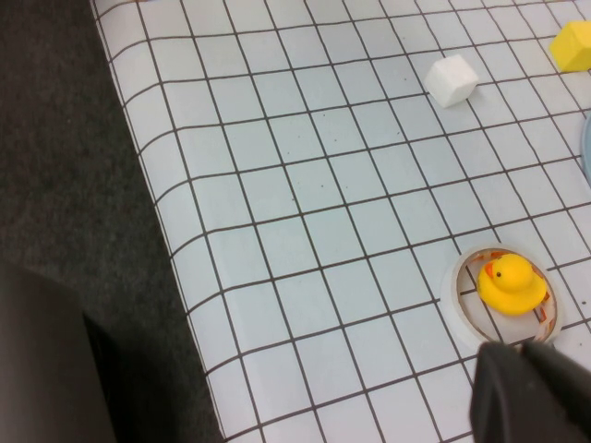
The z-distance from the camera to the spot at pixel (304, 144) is 428 mm.
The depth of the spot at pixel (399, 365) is 369 mm.
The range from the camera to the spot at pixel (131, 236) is 1076 mm.
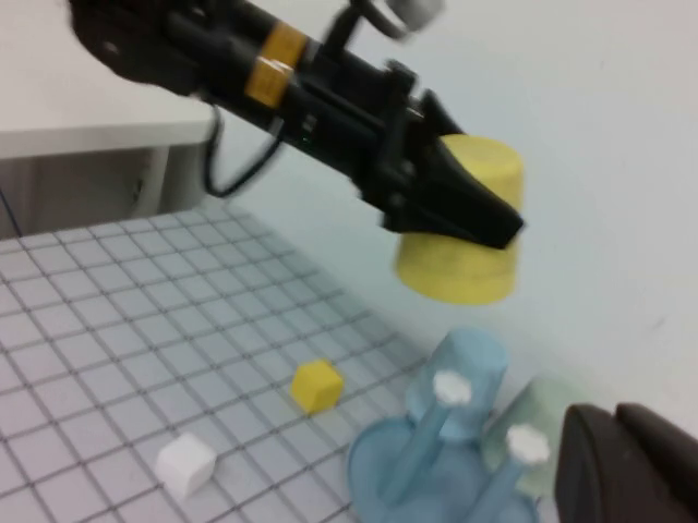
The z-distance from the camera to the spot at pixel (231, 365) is 567 mm.
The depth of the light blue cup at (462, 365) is 528 mm.
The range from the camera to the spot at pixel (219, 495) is 463 mm.
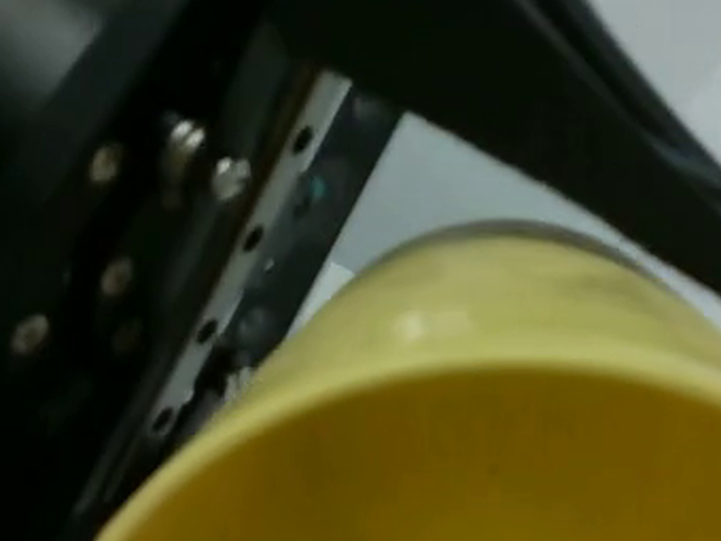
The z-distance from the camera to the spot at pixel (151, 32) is 146 mm.
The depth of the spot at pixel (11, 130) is 166 mm.
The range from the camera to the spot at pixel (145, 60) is 146 mm.
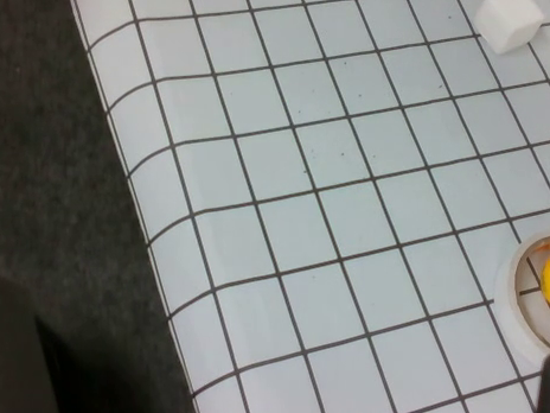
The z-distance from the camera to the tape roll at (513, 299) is 382 mm.
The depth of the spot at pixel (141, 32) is 428 mm.
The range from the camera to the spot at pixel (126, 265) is 1060 mm.
